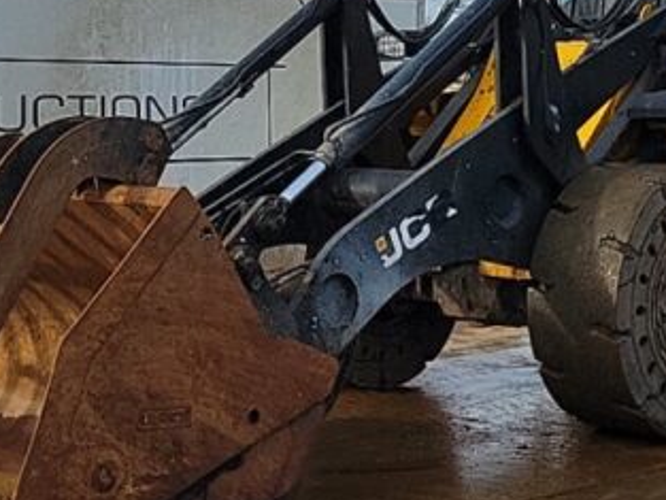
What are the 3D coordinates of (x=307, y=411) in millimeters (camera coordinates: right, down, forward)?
(-80, 513, 5425)

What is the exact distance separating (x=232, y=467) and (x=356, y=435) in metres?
2.31

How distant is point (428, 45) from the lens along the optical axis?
262 inches

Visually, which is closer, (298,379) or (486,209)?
(298,379)

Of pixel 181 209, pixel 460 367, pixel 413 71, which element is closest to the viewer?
pixel 181 209

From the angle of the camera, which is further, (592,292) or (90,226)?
(592,292)

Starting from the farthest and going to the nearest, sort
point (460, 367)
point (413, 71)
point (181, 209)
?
point (460, 367) > point (413, 71) > point (181, 209)

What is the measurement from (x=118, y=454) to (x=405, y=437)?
2.75m

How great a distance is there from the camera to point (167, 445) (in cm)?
505

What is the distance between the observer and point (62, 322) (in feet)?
19.2

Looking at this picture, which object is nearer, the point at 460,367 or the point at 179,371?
the point at 179,371

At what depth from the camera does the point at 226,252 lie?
5268mm

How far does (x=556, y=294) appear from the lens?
6.76 metres

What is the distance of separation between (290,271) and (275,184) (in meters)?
0.77

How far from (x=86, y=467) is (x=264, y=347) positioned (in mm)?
718

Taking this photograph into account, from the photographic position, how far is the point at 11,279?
507cm

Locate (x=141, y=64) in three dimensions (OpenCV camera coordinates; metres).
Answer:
(-1.75, -1.70, 15.58)

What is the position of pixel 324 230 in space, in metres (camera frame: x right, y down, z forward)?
(-0.03, -0.08, 6.89)

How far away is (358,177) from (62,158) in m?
1.89

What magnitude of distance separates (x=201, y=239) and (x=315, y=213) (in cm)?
175

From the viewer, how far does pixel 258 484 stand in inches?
210

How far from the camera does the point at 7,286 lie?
5.05m

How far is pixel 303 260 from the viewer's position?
6341 millimetres
